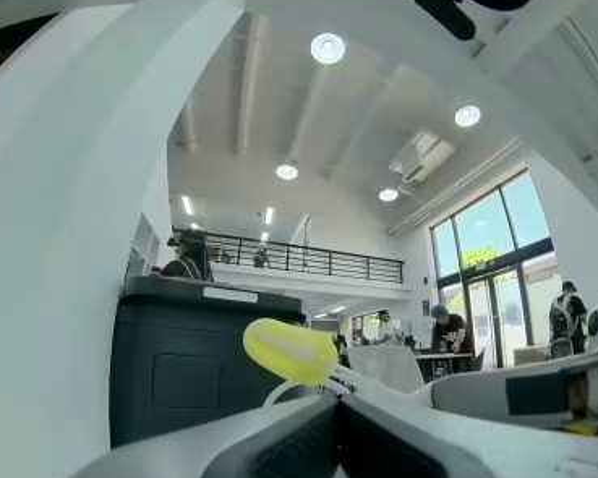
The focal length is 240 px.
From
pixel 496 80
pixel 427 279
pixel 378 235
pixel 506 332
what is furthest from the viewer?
pixel 378 235

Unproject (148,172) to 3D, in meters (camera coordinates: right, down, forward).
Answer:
(-0.363, -0.165, 0.554)

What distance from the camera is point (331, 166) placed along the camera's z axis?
6.236 meters

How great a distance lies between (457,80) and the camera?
1.173 meters

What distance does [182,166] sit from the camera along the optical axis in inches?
234.36

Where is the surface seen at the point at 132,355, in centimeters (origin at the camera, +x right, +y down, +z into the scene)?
(-38.7, 25.0, 47.1)

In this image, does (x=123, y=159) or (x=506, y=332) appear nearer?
(x=123, y=159)

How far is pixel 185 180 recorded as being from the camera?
5.926m

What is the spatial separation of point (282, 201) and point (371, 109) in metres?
3.050

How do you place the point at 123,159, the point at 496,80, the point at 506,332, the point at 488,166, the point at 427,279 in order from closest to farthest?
the point at 123,159, the point at 496,80, the point at 506,332, the point at 488,166, the point at 427,279

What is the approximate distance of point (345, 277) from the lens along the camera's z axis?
6.275 metres

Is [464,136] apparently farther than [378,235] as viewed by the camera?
No

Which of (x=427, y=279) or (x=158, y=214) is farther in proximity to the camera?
(x=427, y=279)

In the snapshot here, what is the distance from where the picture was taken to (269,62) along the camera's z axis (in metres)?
4.227

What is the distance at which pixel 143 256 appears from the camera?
2071mm

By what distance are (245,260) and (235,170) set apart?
227.8 cm

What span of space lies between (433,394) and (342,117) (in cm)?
567.3

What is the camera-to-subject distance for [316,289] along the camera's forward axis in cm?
606.4

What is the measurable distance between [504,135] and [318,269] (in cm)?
533.4

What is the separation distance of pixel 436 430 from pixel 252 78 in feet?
18.248

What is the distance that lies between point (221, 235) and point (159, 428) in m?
6.042

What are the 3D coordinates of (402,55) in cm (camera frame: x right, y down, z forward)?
(52.7, -102.2, 112.6)

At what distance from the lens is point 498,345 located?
3679 mm
